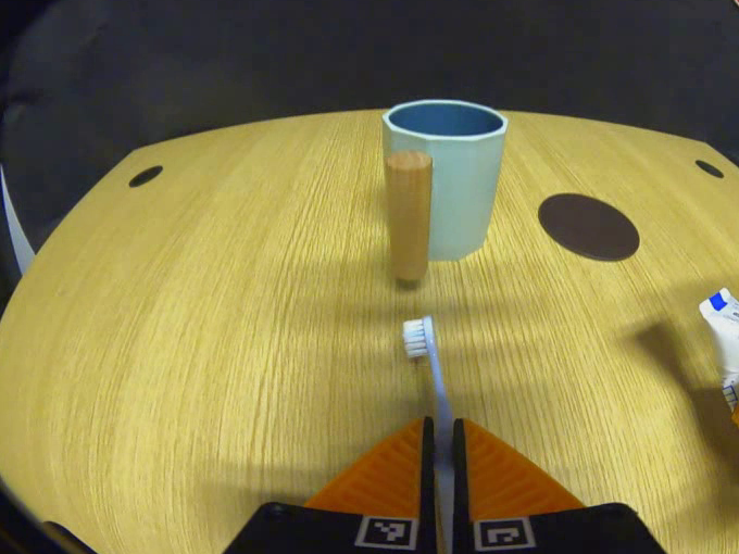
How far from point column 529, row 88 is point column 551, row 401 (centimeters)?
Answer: 47.9
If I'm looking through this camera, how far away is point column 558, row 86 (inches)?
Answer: 15.1
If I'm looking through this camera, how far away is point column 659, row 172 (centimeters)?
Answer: 31.1
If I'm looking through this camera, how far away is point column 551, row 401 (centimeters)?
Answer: 15.9
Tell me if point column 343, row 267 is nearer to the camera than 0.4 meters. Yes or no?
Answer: yes
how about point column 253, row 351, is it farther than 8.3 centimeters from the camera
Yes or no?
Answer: yes
